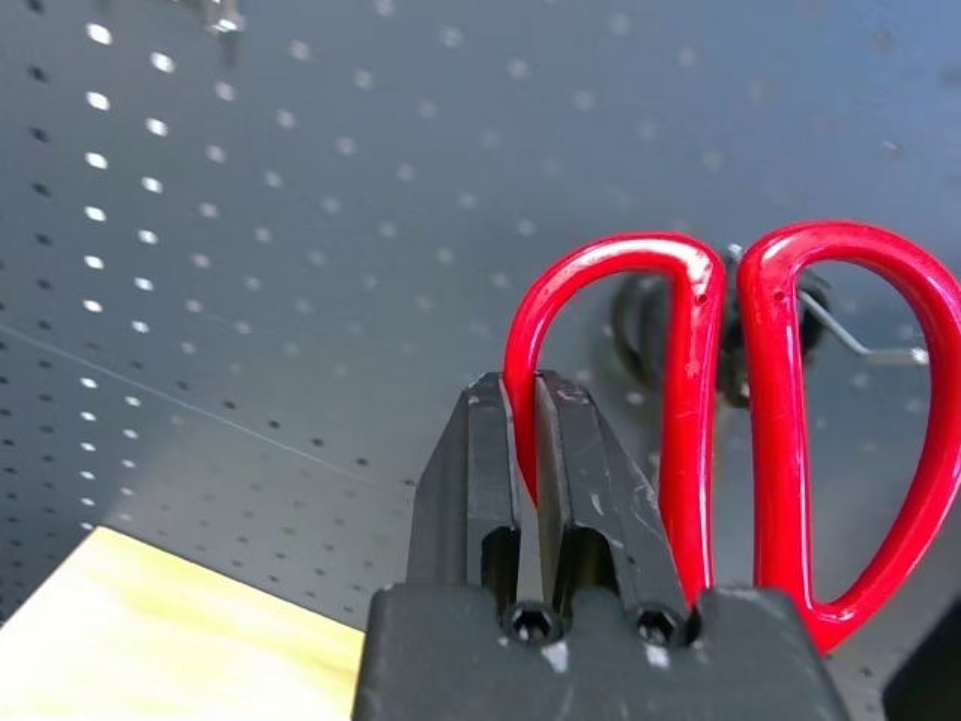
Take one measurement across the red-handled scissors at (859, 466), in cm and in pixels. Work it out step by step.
Actual size ~ 7.3 cm
Endpoints: (845, 222), (868, 618)
Size in the image = sqrt((868 - 845)**2 + (618 - 222)**2) = 397 px
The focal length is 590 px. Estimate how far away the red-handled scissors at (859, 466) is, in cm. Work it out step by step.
Distance from the camera = focal length * actual size / size in the image = 590 * 7.3 / 397 = 10.8 cm
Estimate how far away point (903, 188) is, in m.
0.194
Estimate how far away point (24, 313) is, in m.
0.284
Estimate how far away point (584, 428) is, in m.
0.095
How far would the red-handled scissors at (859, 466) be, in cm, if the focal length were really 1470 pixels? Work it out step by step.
Distance from the camera = focal length * actual size / size in the image = 1470 * 7.3 / 397 = 27.0 cm
